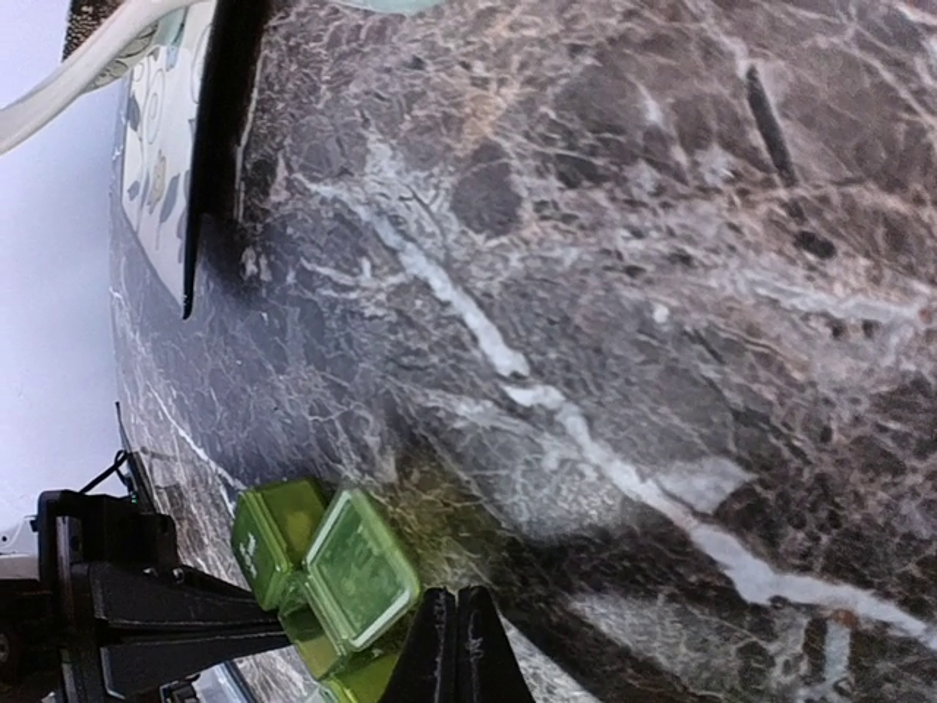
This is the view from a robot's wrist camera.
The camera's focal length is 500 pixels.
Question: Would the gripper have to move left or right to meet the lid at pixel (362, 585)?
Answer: Going by the photo, left.

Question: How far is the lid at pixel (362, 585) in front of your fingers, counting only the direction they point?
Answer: About 6 millimetres.

